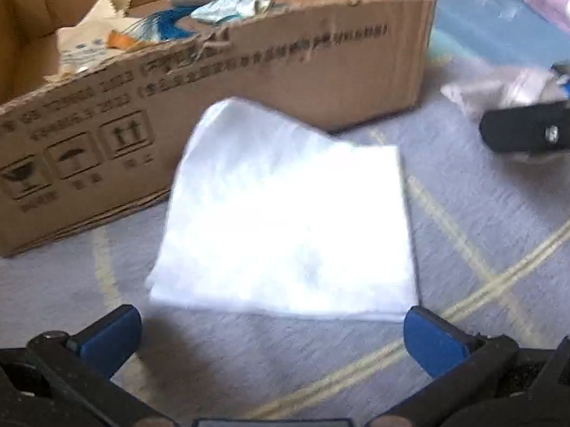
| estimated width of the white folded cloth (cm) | 11 |
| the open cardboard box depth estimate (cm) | 17 |
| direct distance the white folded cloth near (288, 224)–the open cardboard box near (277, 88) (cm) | 6 |
